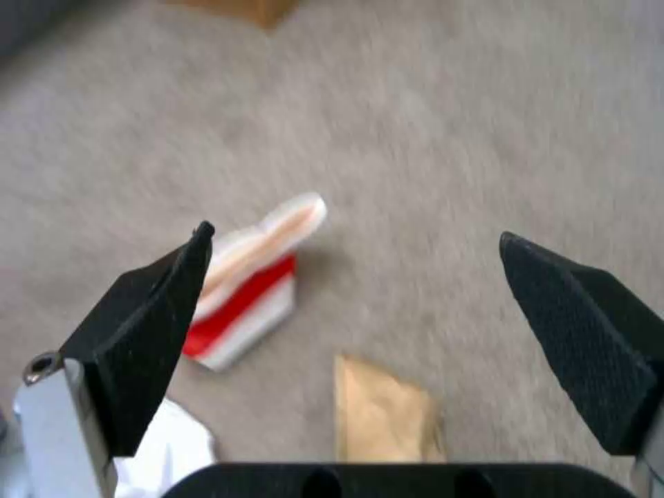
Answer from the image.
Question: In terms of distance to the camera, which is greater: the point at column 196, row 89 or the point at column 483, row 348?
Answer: the point at column 196, row 89

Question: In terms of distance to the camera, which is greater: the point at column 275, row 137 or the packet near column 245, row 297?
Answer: the point at column 275, row 137

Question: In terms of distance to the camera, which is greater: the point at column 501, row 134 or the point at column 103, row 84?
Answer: the point at column 103, row 84

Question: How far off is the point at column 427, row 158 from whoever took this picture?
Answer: 36.4 centimeters

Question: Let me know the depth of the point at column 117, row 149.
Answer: 39.6 centimeters

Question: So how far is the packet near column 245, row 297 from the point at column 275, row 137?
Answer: 19.0 centimeters

